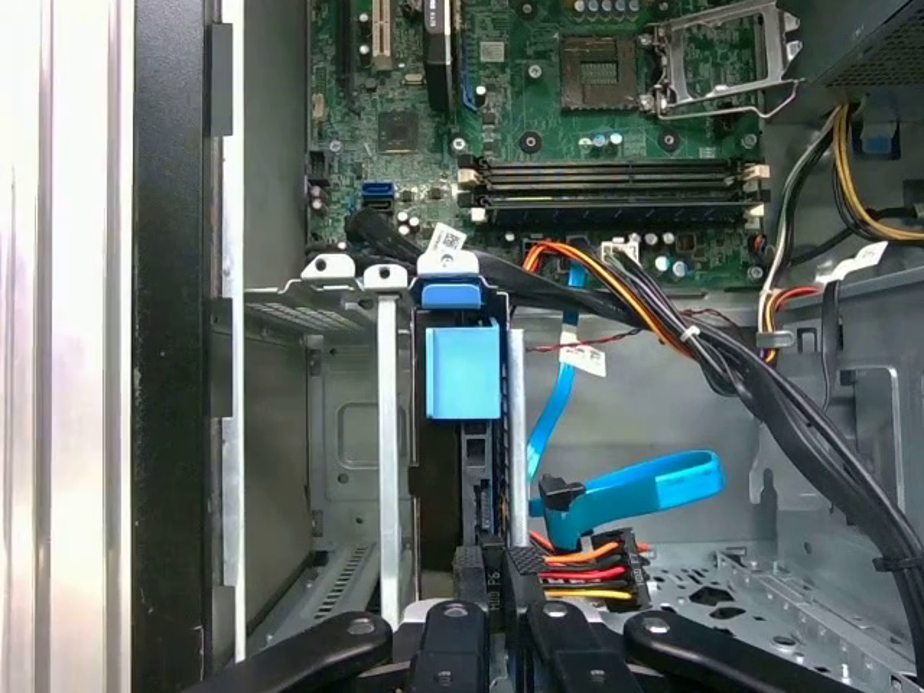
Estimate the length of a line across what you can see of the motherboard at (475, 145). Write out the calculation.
Real size ≈ 24.1 cm
Opposite edges: (311, 145), (760, 145)
Size in pixels = 760 − 311 = 449 px
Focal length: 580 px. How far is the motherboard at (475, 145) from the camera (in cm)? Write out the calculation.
Depth = focal length × real size ÷ size in pixels = 580 × 24.1 ÷ 449 = 31.1 cm
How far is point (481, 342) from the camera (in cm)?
16.2
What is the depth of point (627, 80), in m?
0.307
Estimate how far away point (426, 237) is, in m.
0.303
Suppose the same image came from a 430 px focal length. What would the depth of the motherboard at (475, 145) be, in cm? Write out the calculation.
Depth = focal length × real size ÷ size in pixels = 430 × 24.1 ÷ 449 = 23.1 cm
